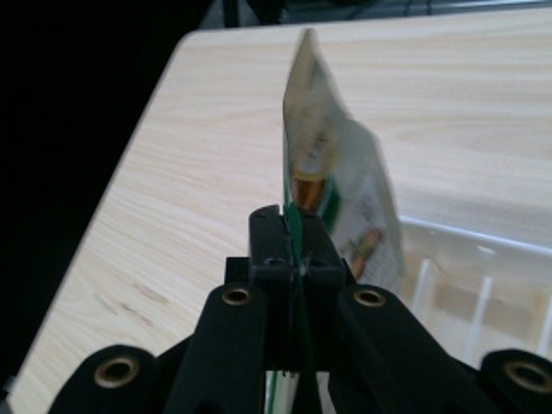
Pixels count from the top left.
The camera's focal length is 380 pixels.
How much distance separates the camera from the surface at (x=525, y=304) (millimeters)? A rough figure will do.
The camera is 224 mm from the surface at (x=525, y=304).
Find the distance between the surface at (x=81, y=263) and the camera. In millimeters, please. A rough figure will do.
424 mm from the camera.
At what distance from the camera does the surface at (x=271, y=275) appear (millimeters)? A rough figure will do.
Somewhere near 78 mm.
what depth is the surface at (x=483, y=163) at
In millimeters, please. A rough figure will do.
The surface at (x=483, y=163) sits about 266 mm away.
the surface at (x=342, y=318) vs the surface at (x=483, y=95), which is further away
My answer is the surface at (x=483, y=95).
